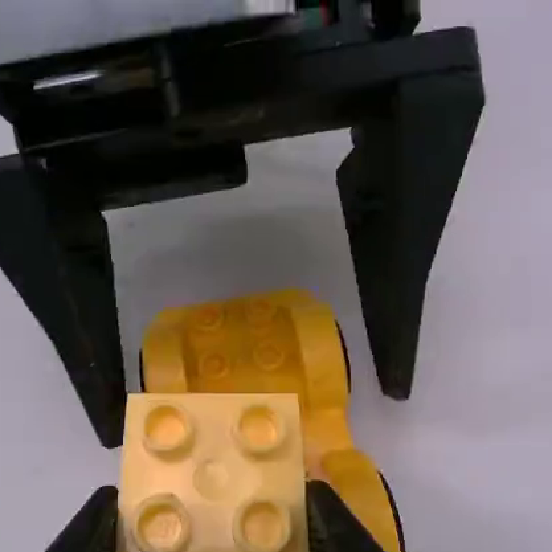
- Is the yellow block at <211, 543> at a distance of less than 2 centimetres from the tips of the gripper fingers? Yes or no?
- yes
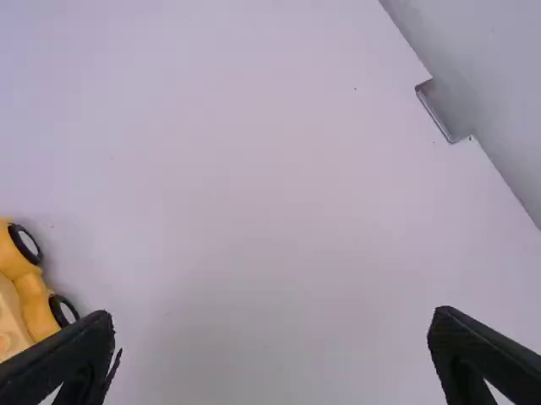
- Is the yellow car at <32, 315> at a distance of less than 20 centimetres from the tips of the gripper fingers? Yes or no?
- yes
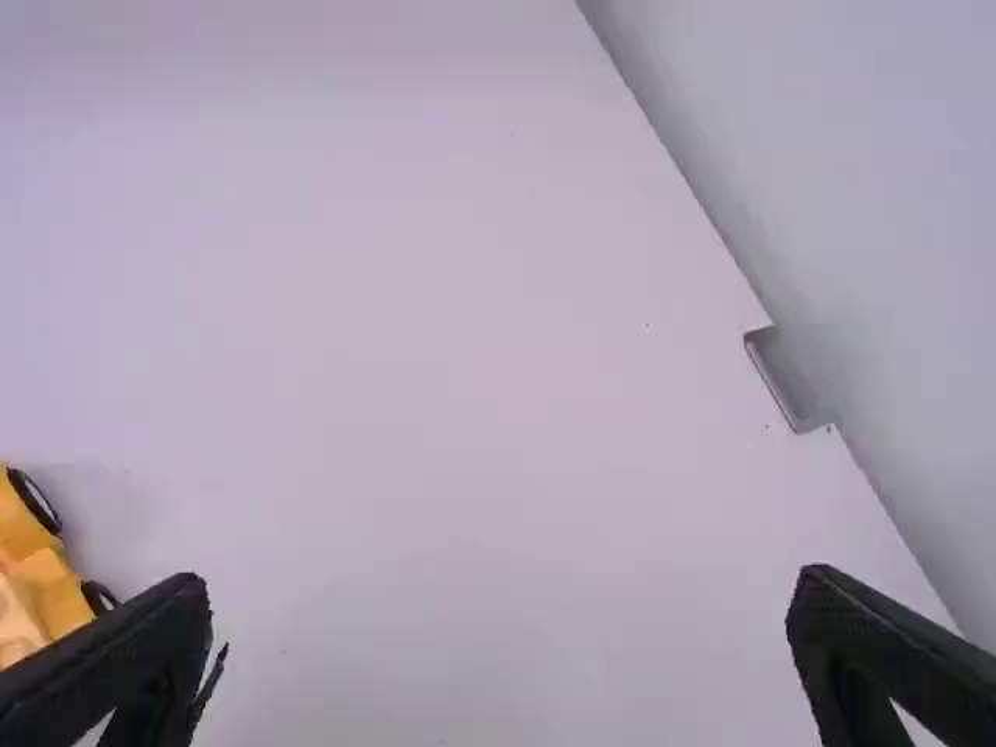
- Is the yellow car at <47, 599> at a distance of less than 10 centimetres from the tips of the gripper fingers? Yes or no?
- no
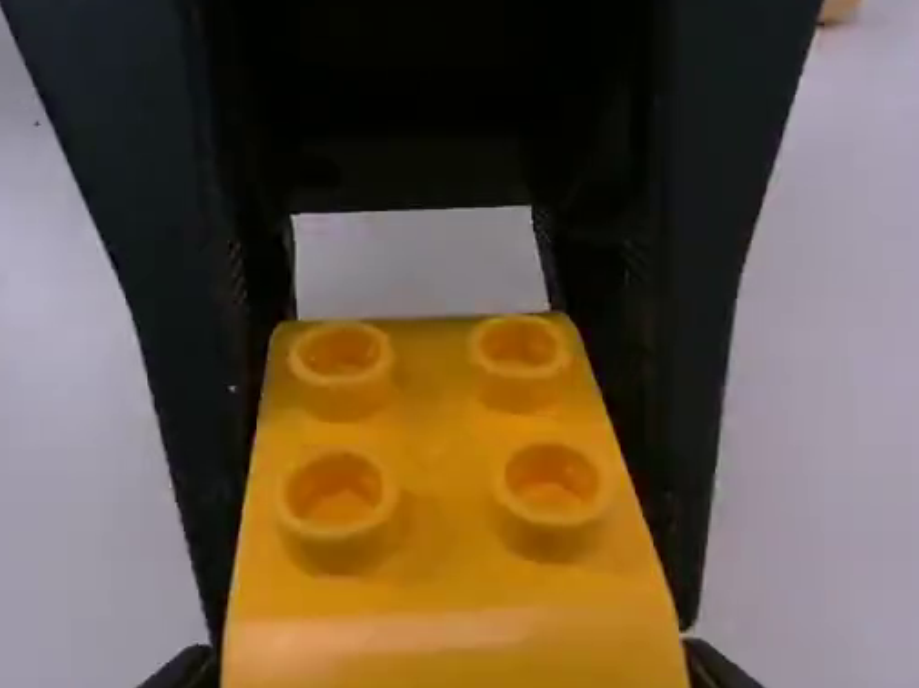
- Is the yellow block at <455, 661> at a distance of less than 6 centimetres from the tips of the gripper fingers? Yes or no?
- yes
